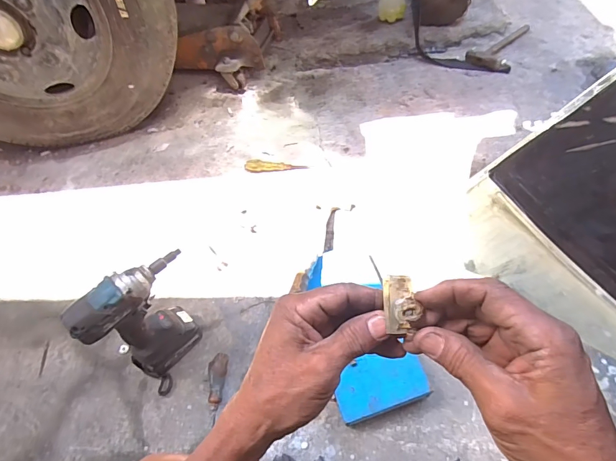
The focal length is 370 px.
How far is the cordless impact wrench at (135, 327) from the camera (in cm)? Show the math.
Opposite edges: (61, 315), (172, 387)
Real size parallel to the image plane ≈ 22.4 cm
Size in pixels = √((172 − 61)² + (387 − 315)²) = 132 px
Depth = focal length × real size ÷ size in pixels = 370 × 22.4 ÷ 132 = 62.8 cm
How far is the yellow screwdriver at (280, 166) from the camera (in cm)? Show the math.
Opposite edges: (244, 166), (309, 166)
Real size parallel to the image plane ≈ 17.0 cm
Size in pixels = 309 − 244 = 65 px
Depth = focal length × real size ÷ size in pixels = 370 × 17.0 ÷ 65 = 96.8 cm
